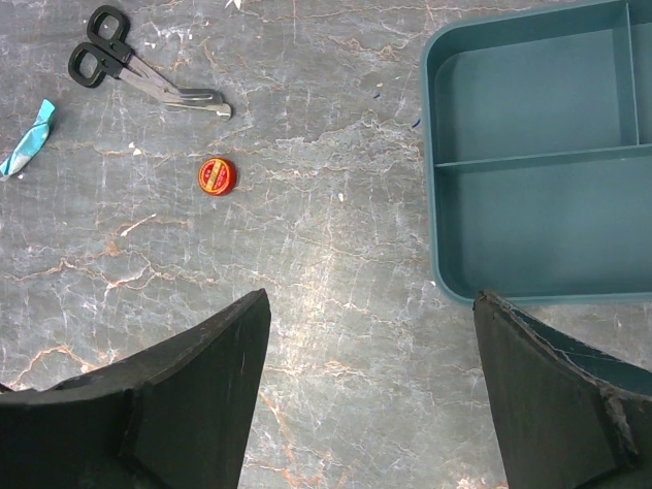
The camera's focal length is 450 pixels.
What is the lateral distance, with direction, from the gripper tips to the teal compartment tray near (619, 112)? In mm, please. 136 millimeters to the right
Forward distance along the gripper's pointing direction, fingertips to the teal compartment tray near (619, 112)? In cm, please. Approximately 13.1 centimeters
